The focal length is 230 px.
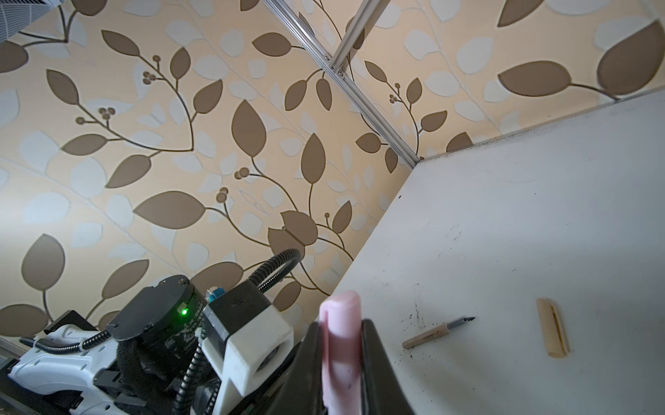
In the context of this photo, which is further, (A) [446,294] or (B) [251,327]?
(A) [446,294]

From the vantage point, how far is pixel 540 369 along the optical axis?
241 mm

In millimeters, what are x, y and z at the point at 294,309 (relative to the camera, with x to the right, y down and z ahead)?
(-144, 312, 719)

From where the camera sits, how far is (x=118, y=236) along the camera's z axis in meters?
0.573

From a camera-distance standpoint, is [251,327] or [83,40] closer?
[251,327]

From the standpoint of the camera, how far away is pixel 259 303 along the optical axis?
14.0 centimetres

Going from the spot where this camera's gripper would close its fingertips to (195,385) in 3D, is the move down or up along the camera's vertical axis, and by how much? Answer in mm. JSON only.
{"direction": "down", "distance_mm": 62}

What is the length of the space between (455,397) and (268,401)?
24.2cm

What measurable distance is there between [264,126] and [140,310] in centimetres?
60.0

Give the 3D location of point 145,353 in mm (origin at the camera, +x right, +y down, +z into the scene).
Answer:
(-147, 107, 174)

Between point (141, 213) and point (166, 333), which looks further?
point (141, 213)

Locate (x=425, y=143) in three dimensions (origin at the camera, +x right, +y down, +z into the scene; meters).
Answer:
(0.283, -0.183, 0.783)

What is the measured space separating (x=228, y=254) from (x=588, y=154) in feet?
2.582

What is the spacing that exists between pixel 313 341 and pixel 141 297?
0.207 metres

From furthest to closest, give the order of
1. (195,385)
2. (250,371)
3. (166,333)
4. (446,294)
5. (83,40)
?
(83,40)
(446,294)
(166,333)
(195,385)
(250,371)

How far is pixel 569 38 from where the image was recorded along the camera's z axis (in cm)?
37.9

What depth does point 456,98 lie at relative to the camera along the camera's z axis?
23.01 inches

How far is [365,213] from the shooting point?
82.0cm

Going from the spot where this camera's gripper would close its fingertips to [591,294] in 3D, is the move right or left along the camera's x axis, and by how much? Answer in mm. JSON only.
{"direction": "right", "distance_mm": 268}

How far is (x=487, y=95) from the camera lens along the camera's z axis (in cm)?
53.2

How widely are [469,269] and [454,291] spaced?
1.68 inches

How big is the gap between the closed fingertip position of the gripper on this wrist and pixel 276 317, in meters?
0.057

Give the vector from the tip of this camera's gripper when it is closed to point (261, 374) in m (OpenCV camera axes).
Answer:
(-0.044, 0.041, 0.037)

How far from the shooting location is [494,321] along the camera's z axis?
0.304 m

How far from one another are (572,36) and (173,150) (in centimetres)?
86.4

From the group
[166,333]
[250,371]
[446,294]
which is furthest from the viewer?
[446,294]

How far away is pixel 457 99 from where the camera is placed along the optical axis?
0.585 m
